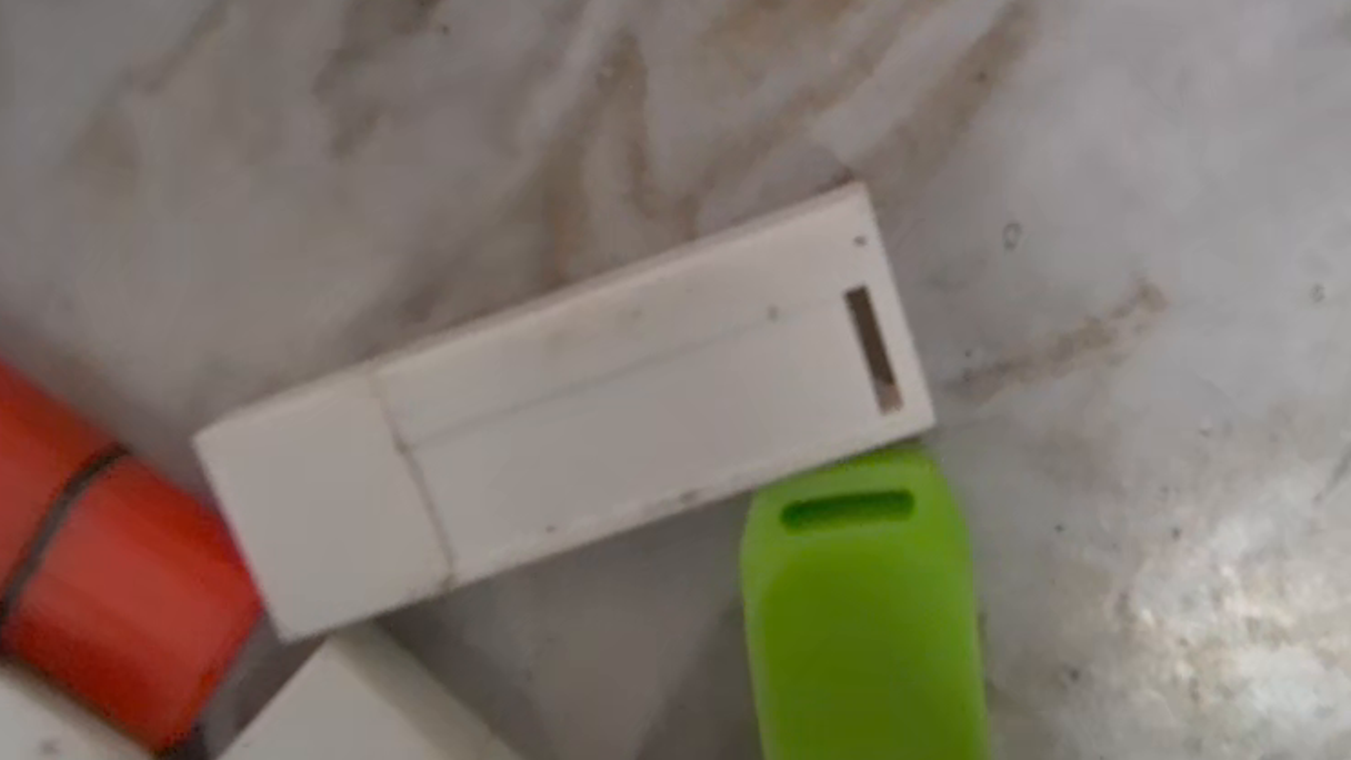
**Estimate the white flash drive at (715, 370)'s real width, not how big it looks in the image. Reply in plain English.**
For the white flash drive at (715, 370), the width is 1.8 cm.

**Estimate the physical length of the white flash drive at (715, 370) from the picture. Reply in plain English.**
The longest measurement of the white flash drive at (715, 370) is around 5.5 cm.

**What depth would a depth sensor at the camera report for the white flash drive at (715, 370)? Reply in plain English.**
From the lens, the white flash drive at (715, 370) is about 9.4 cm away.

